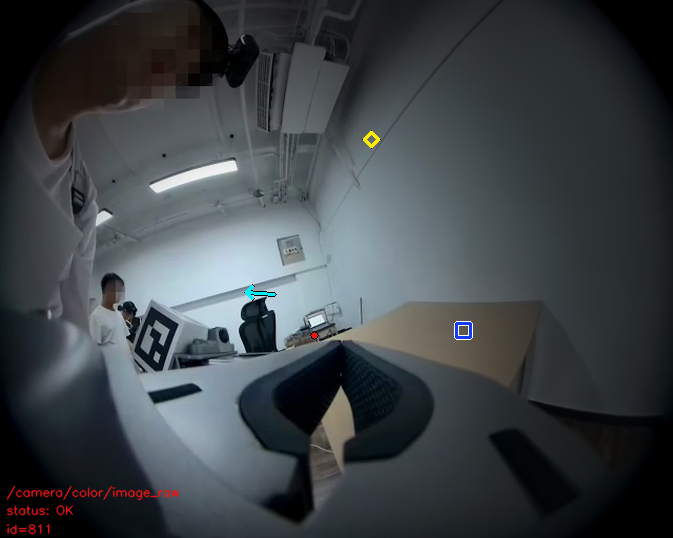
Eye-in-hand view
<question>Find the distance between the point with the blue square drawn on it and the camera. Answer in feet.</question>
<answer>1.9 feet</answer>
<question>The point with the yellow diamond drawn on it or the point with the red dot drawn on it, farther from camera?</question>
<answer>the point with the red dot drawn on it</answer>
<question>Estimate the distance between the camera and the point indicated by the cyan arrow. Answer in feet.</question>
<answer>8.8 feet</answer>
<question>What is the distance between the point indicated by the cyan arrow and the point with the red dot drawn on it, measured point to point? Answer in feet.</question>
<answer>4.9 feet</answer>
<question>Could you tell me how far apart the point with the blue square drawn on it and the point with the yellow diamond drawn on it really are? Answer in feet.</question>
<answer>5.0 feet</answer>
